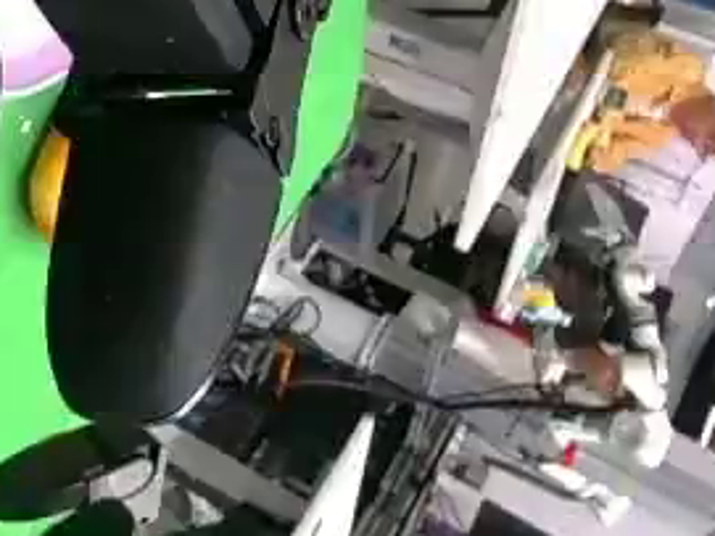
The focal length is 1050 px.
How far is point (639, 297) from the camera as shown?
2521mm

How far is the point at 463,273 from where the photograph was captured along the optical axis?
10.196ft

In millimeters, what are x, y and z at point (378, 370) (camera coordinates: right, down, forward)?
(47, 269, 2843)

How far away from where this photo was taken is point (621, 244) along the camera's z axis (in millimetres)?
2661

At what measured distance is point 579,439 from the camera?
2.783 metres

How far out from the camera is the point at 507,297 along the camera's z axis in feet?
9.383

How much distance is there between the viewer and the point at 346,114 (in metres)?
0.924

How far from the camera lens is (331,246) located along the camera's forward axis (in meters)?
3.373

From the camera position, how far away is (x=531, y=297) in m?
2.979

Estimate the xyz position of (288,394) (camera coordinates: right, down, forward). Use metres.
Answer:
(-0.188, 0.334, 2.815)

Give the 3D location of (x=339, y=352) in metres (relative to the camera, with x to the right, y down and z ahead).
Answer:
(-0.057, 0.223, 2.855)

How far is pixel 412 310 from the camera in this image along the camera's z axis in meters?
2.825
